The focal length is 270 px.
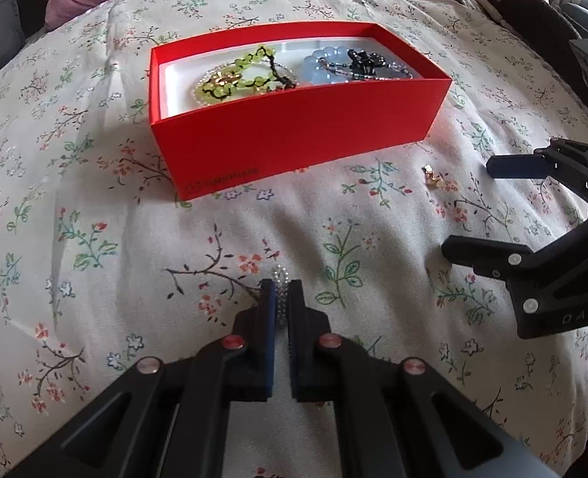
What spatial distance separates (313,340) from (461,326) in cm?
9.0

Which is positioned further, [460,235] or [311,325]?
[460,235]

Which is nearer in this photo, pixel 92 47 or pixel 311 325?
pixel 311 325

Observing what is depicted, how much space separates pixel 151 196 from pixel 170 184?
1.4 cm

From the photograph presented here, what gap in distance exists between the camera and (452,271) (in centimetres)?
13.4

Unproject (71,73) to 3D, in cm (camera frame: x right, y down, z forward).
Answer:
(-25.5, -18.7, 19.1)

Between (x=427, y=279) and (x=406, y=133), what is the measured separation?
0.322 ft

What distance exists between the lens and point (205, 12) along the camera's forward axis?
0.231 metres

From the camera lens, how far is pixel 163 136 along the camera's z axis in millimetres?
102

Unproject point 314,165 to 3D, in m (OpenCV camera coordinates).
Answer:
(0.012, -0.044, 0.158)

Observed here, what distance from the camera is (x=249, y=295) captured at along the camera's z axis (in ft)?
0.400

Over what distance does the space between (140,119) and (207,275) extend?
0.450ft

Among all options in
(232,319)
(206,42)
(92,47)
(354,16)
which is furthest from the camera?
(354,16)

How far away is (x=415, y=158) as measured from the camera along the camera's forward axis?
0.547ft

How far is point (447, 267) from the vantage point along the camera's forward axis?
0.134 m

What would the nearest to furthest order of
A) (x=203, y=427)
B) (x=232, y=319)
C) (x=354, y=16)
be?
(x=203, y=427) → (x=232, y=319) → (x=354, y=16)

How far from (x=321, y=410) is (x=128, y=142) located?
197mm

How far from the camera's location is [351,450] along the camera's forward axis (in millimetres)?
46

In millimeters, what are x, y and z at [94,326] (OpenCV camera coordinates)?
(-95, 45, 102)

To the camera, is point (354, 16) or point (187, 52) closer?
point (187, 52)

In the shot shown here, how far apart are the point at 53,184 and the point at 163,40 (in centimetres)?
19.5

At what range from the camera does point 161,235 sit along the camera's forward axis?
0.426ft

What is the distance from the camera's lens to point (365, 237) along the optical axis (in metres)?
0.139
